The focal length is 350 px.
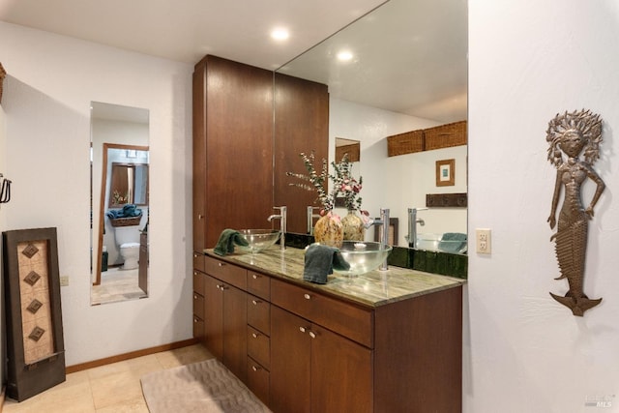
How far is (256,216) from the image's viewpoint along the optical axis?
3.31 metres

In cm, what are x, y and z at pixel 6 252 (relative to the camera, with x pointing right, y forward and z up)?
(-207, 237, -32)

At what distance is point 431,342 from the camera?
1.64m

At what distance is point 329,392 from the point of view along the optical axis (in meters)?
1.65

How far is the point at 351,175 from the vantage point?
2.55 meters

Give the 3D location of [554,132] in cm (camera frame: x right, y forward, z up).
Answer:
(103, 146, 31)

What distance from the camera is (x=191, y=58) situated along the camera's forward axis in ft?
10.3

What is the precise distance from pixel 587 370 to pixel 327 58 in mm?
2522

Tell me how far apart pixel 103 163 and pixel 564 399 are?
11.0 feet

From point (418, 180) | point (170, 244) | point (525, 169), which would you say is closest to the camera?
point (525, 169)

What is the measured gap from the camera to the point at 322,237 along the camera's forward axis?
230 centimetres

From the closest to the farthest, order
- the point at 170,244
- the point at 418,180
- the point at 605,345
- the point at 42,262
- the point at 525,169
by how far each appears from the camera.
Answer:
1. the point at 605,345
2. the point at 525,169
3. the point at 418,180
4. the point at 42,262
5. the point at 170,244

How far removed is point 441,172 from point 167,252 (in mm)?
2466

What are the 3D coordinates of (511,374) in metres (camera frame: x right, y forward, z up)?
(0.94, 1.61, -0.78)

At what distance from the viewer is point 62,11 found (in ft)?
7.73

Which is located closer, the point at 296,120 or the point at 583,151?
the point at 583,151

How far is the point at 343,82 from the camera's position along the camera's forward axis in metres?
2.68

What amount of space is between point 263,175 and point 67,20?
1863mm

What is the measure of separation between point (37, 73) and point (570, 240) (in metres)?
3.52

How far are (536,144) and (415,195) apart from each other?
2.33 feet

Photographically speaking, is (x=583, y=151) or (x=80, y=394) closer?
(x=583, y=151)

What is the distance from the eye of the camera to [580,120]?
138 centimetres

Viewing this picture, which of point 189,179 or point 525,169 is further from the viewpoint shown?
point 189,179
